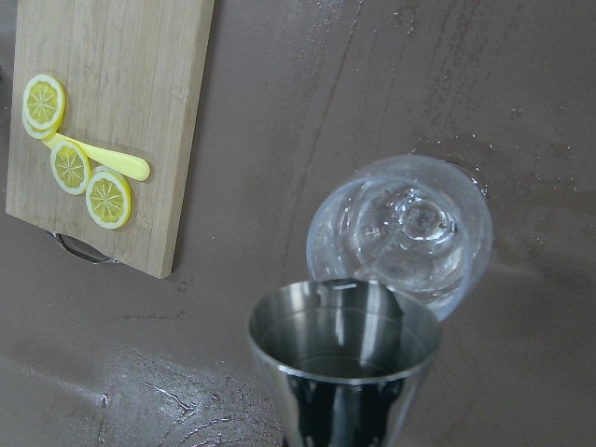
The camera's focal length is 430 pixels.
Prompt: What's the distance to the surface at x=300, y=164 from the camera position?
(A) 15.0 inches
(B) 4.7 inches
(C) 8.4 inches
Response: A

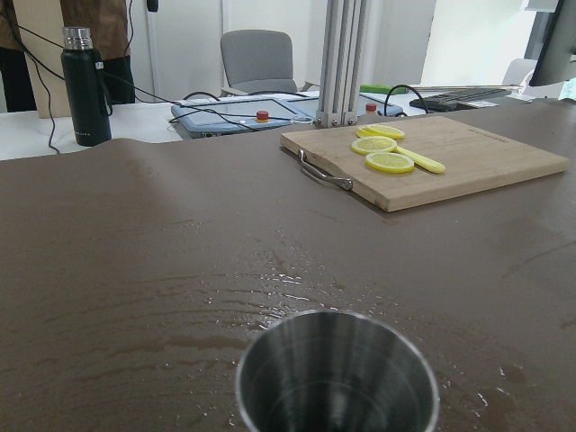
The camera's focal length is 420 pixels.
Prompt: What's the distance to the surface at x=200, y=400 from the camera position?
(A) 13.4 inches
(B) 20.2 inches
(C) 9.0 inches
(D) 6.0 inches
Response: C

